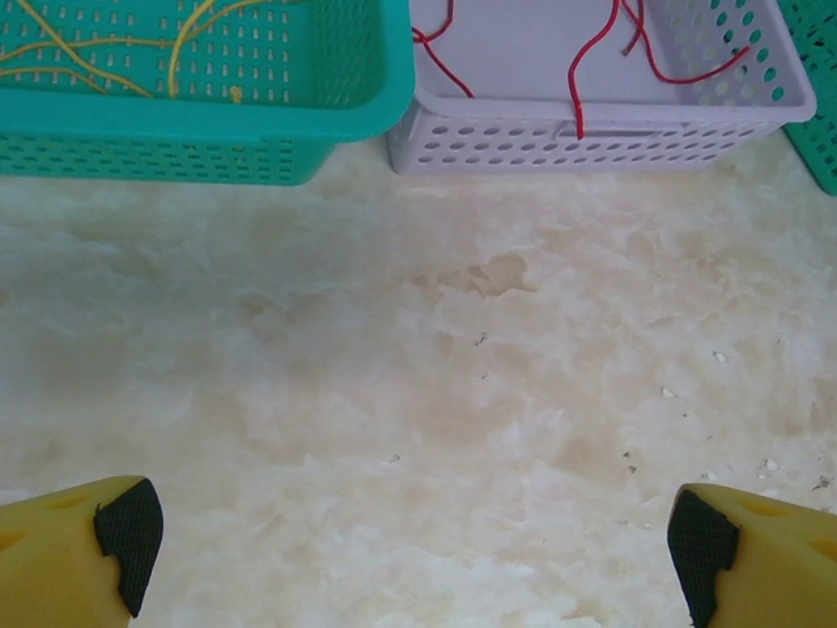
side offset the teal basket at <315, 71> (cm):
left by 6.0
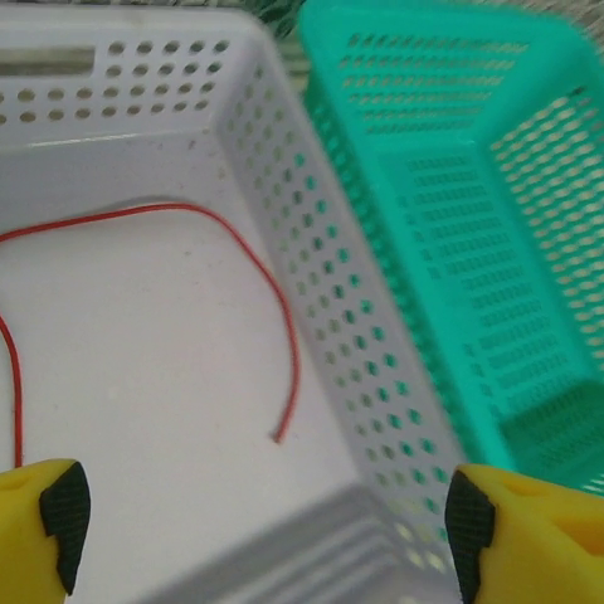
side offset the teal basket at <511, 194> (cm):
right by 20.9
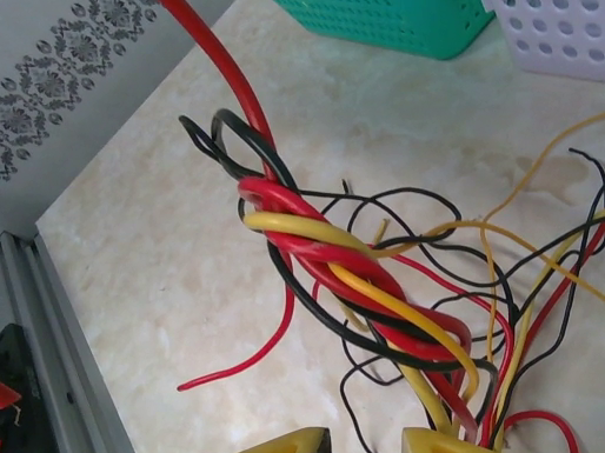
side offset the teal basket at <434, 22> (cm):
right by 4.6
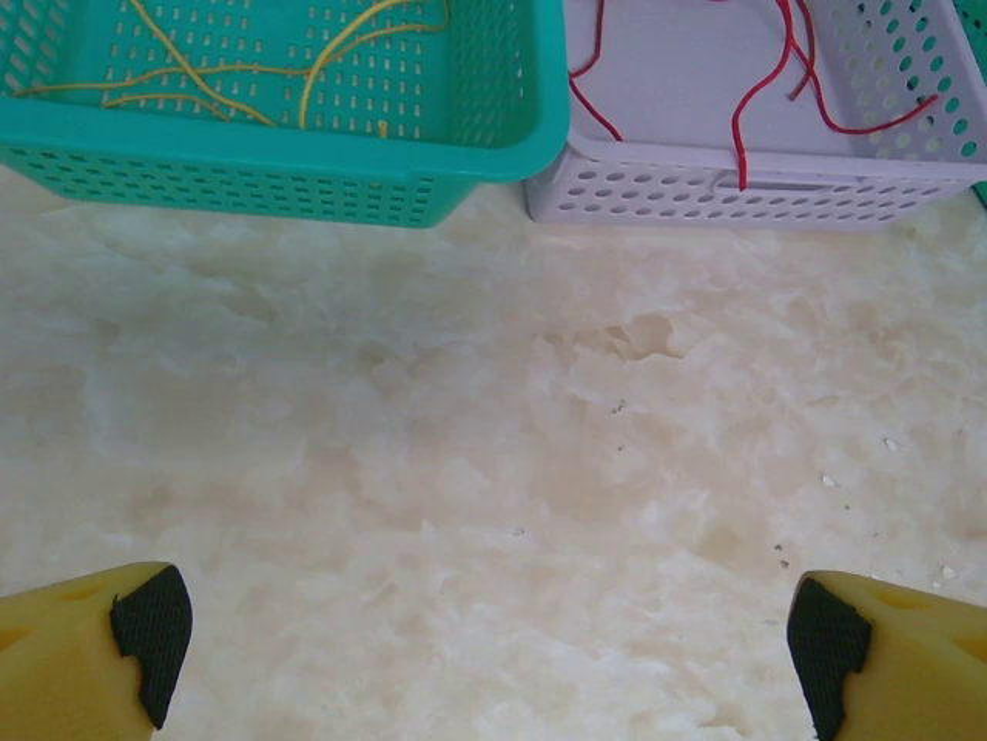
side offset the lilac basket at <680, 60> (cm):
right by 12.8
